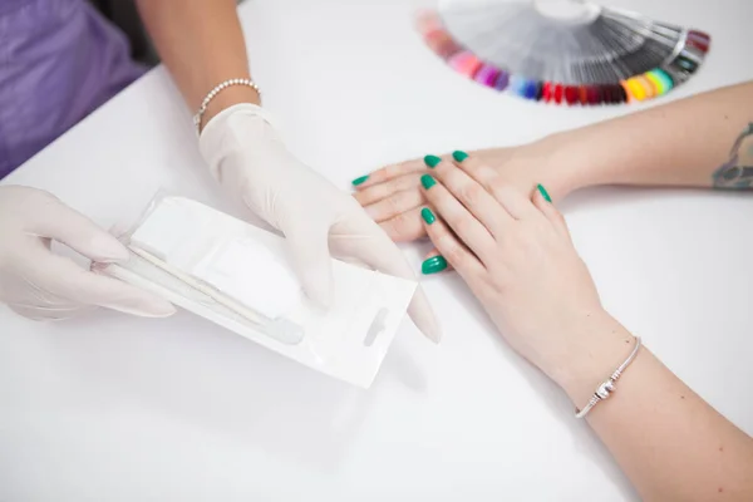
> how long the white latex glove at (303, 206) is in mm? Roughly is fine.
212
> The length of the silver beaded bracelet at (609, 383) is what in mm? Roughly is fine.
62
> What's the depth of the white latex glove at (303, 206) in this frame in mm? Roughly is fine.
588
